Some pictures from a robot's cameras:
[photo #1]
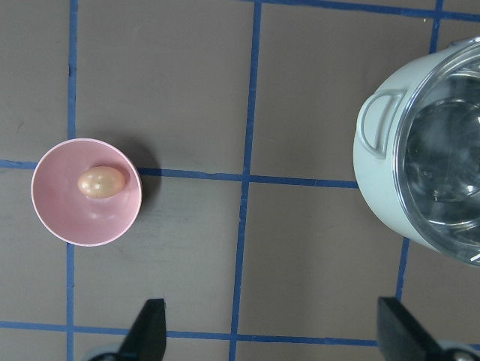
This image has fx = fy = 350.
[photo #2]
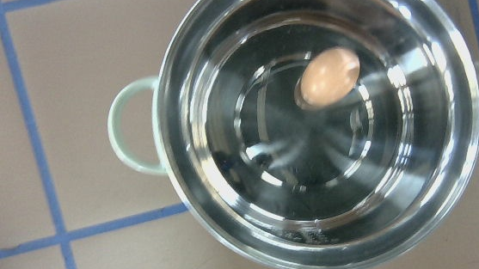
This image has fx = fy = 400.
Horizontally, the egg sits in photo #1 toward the left.
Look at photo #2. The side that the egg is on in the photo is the right.
